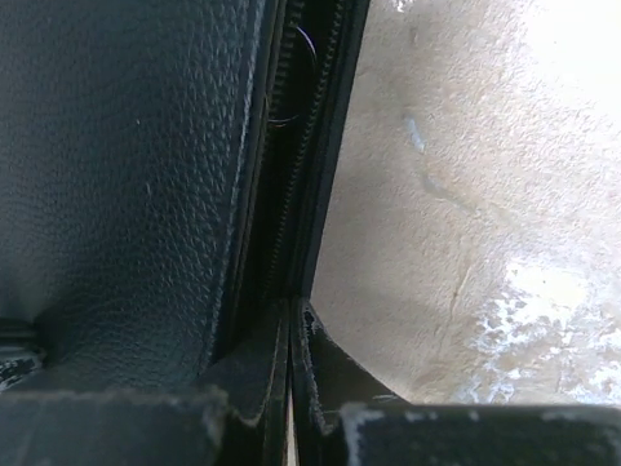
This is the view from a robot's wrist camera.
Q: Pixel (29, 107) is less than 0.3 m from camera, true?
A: Yes
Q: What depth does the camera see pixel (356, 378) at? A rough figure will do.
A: 0.09 m
